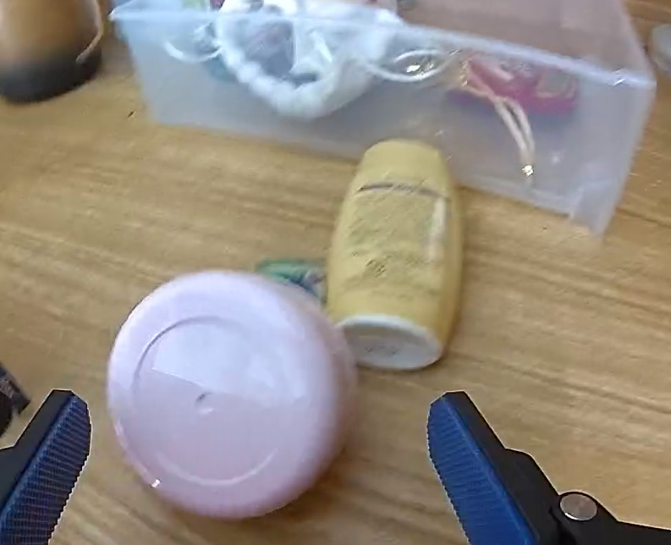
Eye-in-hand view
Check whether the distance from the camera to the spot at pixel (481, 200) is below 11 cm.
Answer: no
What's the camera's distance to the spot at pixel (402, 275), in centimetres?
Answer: 16.7 cm
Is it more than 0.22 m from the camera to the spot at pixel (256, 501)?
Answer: no
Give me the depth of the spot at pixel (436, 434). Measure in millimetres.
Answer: 112 mm
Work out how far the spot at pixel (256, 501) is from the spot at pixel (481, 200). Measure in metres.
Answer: 0.171 m
